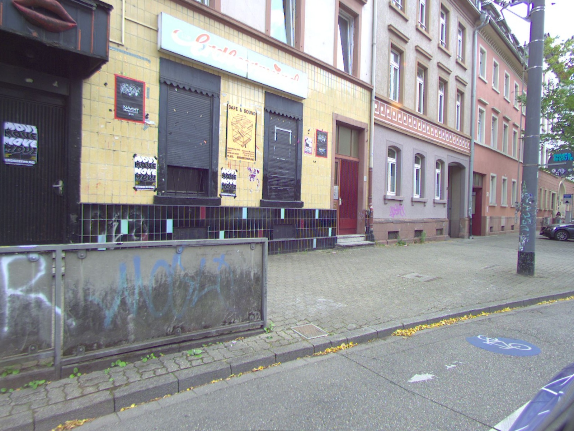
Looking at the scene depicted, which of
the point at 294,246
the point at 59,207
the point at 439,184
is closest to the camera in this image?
the point at 59,207

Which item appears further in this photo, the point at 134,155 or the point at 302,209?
the point at 302,209

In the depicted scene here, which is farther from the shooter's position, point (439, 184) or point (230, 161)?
point (439, 184)

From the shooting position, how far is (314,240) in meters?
9.83

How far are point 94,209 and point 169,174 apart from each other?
1.69 meters

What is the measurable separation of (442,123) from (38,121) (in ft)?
50.9

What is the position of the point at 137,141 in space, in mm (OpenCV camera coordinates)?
(-2733, -1294, 6338)

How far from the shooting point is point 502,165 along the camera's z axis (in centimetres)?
2318

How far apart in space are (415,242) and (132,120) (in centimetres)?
1136

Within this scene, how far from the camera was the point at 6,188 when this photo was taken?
5084mm

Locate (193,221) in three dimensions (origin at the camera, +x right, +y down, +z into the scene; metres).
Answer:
(-1.89, 0.11, 7.13)

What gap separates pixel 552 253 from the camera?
13.5 meters

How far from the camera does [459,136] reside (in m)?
17.8

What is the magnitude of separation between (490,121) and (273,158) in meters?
17.8

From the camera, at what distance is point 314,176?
9.99 m

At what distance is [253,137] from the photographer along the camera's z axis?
27.3 feet

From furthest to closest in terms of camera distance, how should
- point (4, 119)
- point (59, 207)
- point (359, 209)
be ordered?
point (359, 209)
point (59, 207)
point (4, 119)

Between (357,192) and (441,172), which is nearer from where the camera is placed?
(357,192)

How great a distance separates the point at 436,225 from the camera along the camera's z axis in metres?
16.1

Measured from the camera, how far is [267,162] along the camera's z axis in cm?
870

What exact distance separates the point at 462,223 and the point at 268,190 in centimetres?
1431

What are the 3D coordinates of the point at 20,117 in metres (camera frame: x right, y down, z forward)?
(-4.03, -1.42, 5.17)

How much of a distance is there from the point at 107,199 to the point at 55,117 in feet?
4.81
